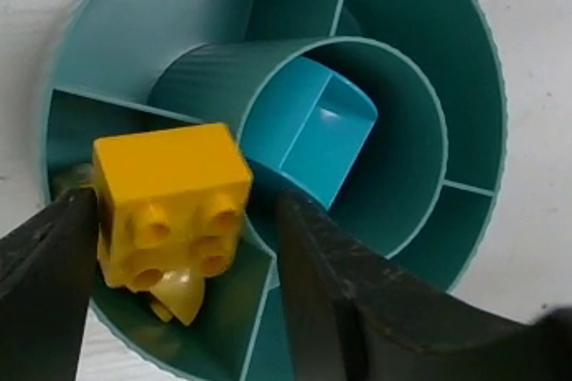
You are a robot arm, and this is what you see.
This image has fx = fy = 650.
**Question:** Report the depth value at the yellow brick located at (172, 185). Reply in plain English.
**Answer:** Its depth is about 13.4 centimeters.

